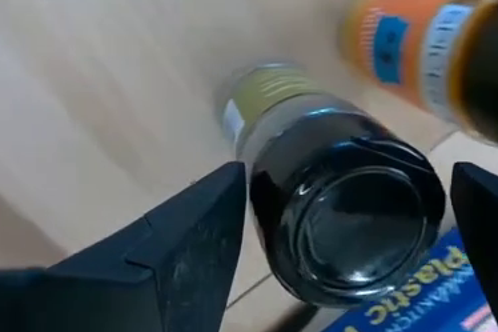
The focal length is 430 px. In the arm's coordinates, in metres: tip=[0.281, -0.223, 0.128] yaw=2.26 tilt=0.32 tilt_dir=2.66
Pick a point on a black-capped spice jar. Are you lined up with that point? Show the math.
Black-capped spice jar: at (345, 214)
Going straight down, the gripper lands at: (352, 179)
Error right in the picture ≈ -0.007 m
Error up in the picture ≈ -0.001 m
Picture right, in the arm's axes = (cos(yaw), sin(yaw)) = (cos(2.26), sin(2.26)) = (-0.636, 0.772)
Picture up, in the arm's axes = (-sin(yaw), cos(yaw)) = (-0.772, -0.636)
Move = error right × picture right + error up × picture up = -0.007 × (-0.636, 0.772) + (-0.001) × (-0.772, -0.636) = (0.005, -0.005) m
Target = tip + move = (0.281, -0.223) + (0.005, -0.005) = (0.286, -0.228) m
Distance to move = √(0.005² + (-0.005)²) = 0.007 m
Lined up (within 0.02 m)? 0.007 < 0.02, so yes
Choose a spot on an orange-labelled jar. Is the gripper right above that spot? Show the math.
Orange-labelled jar: at (461, 51)
Going straight down, the gripper lands at: (352, 179)
Error right in the picture ≈ 0.035 m
Error up in the picture ≈ 0.030 m
Picture right, in the arm's axes = (cos(yaw), sin(yaw)) = (cos(2.26), sin(2.26)) = (-0.636, 0.772)
Picture up, in the arm's axes = (-sin(yaw), cos(yaw)) = (-0.772, -0.636)
Move = error right × picture right + error up × picture up = 0.035 × (-0.636, 0.772) + 0.030 × (-0.772, -0.636) = (-0.045, 0.008) m
Target = tip + move = (0.281, -0.223) + (-0.045, 0.008) = (0.236, -0.215) m
Distance to move = √((-0.045)² + 0.008²) = 0.046 m
Lined up (within 0.02 m)? 0.046 ≥ 0.02, so no
